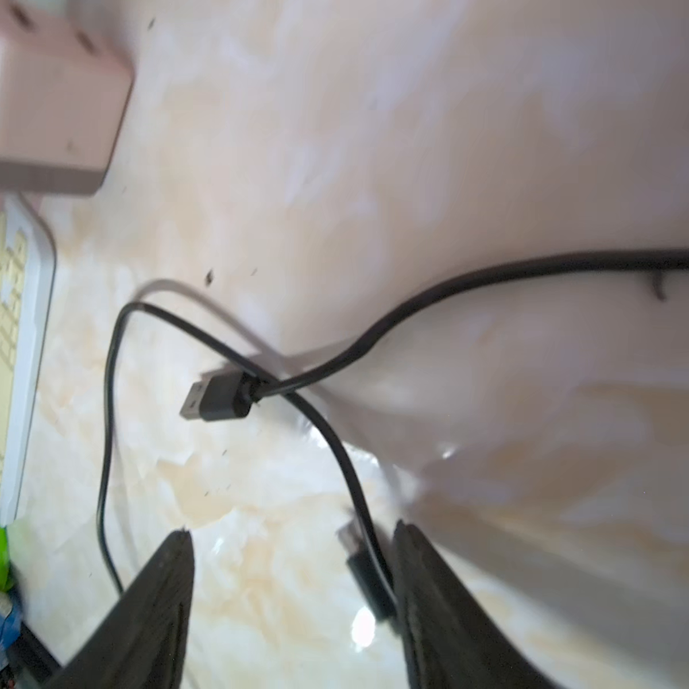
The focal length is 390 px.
Tell me the end-effector-frame translation to the USB plug located at (214, 394).
(A) left: 2.4 centimetres, up: 1.8 centimetres, forward: 3.6 centimetres (B) right: 2.4 centimetres, up: 1.8 centimetres, forward: 3.6 centimetres
(A) left: 2.4 centimetres, up: 1.8 centimetres, forward: 3.6 centimetres
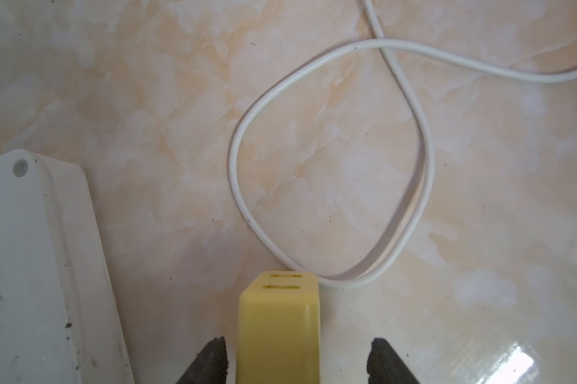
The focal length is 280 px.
Tell me the end-effector-frame translation to the white power strip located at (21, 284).
(A) left: 10.2 centimetres, up: 1.5 centimetres, forward: 1.7 centimetres (B) right: 10.2 centimetres, up: 1.5 centimetres, forward: 1.7 centimetres
(A) left: 10.2 centimetres, up: 1.5 centimetres, forward: 1.7 centimetres
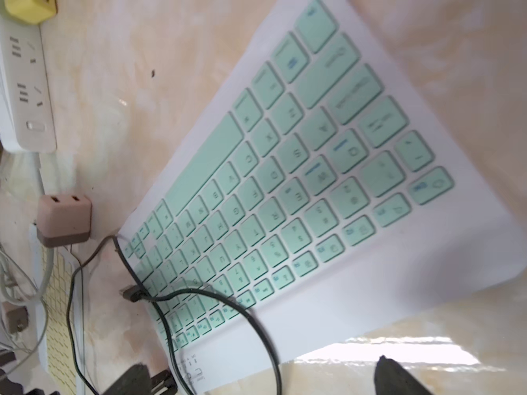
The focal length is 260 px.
Tell me the end-effector-frame translation to the keyboard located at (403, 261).
(A) left: 6.5 centimetres, down: 2.0 centimetres, forward: 4.1 centimetres (B) right: 6.5 centimetres, down: 2.0 centimetres, forward: 4.1 centimetres (C) left: 6.5 centimetres, up: 2.0 centimetres, forward: 4.1 centimetres (D) right: 6.5 centimetres, up: 2.0 centimetres, forward: 4.1 centimetres
(D) right: 6.5 centimetres, up: 2.0 centimetres, forward: 4.1 centimetres
